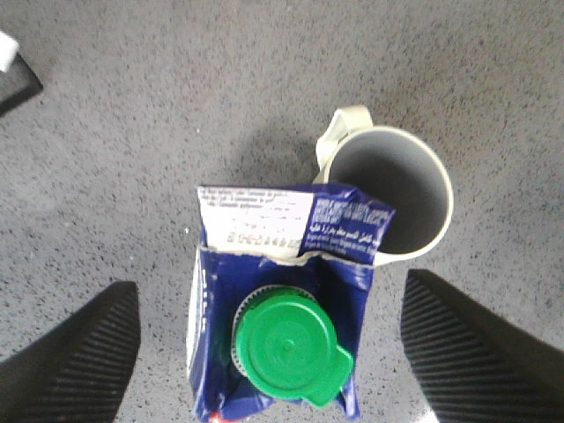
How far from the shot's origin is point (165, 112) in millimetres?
362

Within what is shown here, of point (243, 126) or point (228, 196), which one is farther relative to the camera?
point (243, 126)

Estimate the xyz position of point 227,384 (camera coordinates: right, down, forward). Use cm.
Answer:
(-1.8, 6.4, 14.5)

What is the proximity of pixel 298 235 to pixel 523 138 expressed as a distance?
1.104ft

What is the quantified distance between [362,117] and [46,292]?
0.254 meters

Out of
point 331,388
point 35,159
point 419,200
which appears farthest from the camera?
point 35,159

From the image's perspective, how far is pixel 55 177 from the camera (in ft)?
1.099

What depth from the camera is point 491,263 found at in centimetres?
36.2

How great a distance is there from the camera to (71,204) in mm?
331

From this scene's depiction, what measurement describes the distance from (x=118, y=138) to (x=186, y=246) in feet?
0.341

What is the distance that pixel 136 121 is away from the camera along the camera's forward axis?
14.03 inches

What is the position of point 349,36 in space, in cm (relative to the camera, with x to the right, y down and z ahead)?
(6.2, -14.4, 40.2)

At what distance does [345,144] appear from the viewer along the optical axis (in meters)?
0.274

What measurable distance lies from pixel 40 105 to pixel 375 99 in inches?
11.04

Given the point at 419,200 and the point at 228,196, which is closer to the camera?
the point at 228,196

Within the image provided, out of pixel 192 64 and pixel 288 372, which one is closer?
pixel 288 372

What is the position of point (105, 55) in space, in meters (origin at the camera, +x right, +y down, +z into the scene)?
(-0.149, -0.115, 0.367)

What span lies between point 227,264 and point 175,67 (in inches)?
10.89

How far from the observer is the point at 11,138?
337 mm

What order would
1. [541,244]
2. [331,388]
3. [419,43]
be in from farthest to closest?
[419,43] → [541,244] → [331,388]

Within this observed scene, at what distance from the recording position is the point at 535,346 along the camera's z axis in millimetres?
74

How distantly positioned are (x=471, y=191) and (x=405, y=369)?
0.159 m

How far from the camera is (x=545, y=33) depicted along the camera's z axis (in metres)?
0.433
